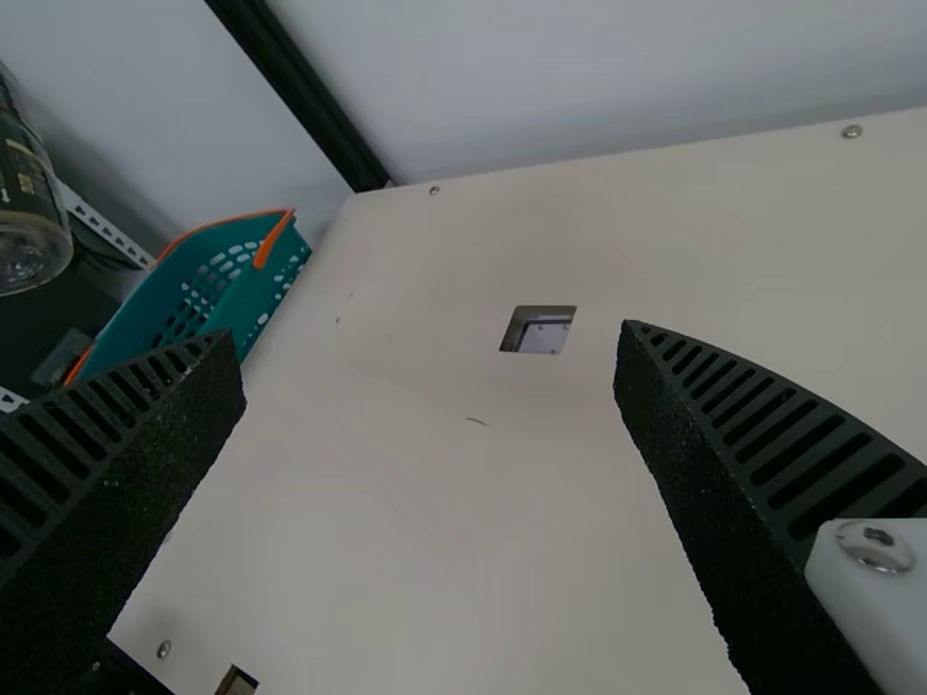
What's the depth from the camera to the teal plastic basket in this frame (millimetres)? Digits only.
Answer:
939
